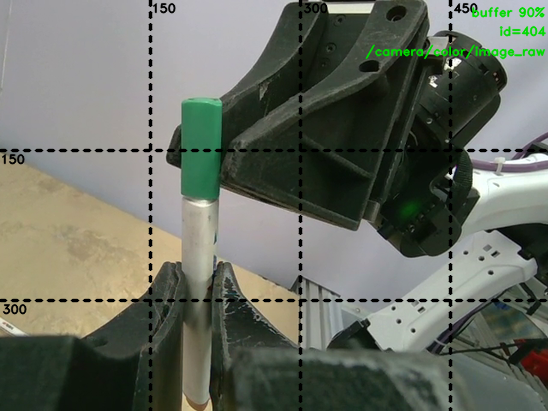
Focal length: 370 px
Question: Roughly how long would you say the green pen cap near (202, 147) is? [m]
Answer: 0.031 m, roughly.

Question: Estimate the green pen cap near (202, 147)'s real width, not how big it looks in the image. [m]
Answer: About 0.012 m, judging by the image.

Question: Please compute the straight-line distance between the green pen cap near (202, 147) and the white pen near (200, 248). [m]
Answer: Roughly 0.033 m.

